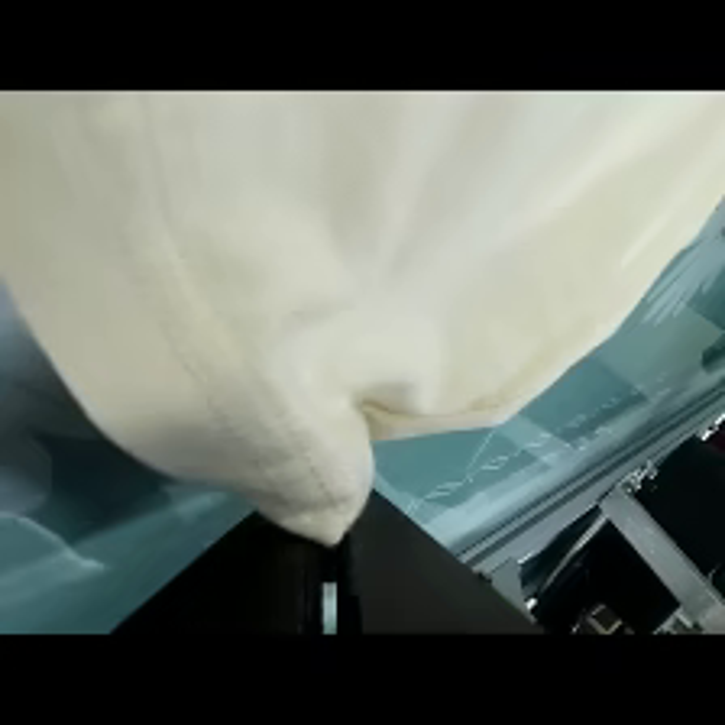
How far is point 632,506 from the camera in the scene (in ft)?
1.583

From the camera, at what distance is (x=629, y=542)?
0.479 metres

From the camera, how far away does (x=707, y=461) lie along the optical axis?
20.18 inches
